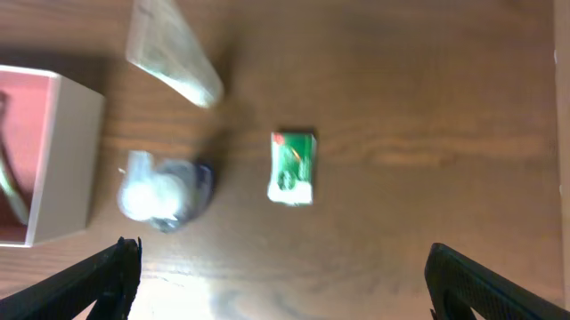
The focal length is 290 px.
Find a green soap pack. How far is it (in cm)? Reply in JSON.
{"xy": [294, 146], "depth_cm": 37.9}
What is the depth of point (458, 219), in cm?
40.6
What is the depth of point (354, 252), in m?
0.400
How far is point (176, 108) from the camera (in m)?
0.407
